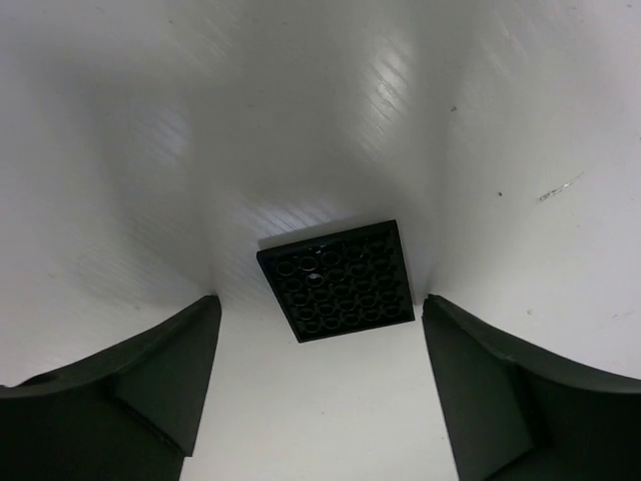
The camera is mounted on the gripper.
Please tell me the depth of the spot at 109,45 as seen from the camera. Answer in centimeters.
9.4 centimeters
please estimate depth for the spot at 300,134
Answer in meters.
0.109 meters
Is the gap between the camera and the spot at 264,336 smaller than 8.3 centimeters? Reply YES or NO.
NO
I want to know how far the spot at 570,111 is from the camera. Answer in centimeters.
10.8 centimeters
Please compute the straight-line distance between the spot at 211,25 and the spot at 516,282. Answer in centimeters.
13.1 centimeters
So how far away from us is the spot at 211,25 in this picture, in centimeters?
9.2 centimeters
